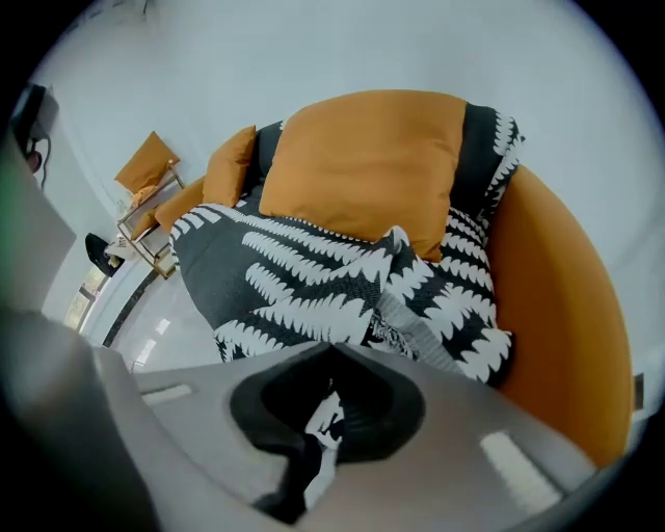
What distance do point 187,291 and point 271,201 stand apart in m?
0.392

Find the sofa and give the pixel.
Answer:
[561, 334]

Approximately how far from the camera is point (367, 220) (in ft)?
0.903

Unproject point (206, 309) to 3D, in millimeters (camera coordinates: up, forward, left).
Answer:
(-112, 319, 313)

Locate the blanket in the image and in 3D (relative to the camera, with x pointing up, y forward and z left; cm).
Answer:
[302, 275], at (-2.1, 27.6, 5.3)

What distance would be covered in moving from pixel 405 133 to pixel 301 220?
0.962 ft

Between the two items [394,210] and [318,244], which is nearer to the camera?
[394,210]

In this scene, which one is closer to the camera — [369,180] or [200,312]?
[369,180]

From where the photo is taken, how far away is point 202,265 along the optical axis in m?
0.398

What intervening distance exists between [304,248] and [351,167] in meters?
0.186

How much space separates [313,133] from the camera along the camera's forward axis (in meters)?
0.322

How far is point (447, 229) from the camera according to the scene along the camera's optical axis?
282 mm

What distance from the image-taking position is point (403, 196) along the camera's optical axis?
236 mm

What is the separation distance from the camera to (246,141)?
1.861ft

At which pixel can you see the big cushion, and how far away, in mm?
[364, 167], 264 mm

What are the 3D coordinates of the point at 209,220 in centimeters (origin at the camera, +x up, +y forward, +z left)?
(19.1, 57.7, 54.5)

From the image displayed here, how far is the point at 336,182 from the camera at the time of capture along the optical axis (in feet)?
0.965

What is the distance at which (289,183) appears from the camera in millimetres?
363

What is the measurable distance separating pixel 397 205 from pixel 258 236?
0.337m
